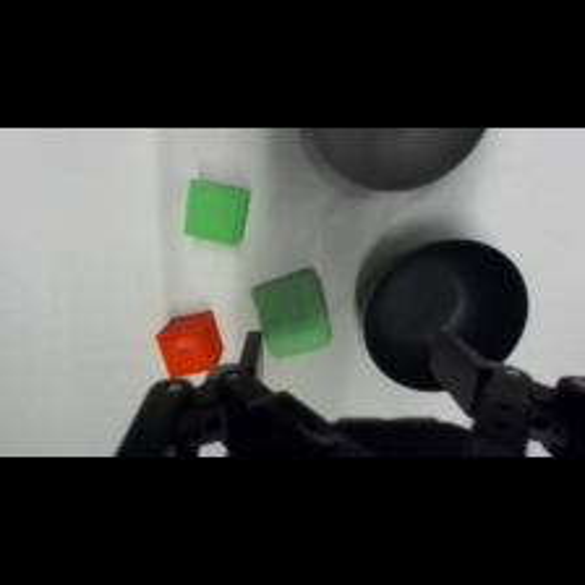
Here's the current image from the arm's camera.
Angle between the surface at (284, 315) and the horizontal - 39 deg
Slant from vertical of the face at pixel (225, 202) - 85 deg
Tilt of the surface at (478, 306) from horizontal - 50 deg
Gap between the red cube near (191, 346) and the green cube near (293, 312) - 54 millimetres
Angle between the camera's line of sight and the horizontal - 74 deg
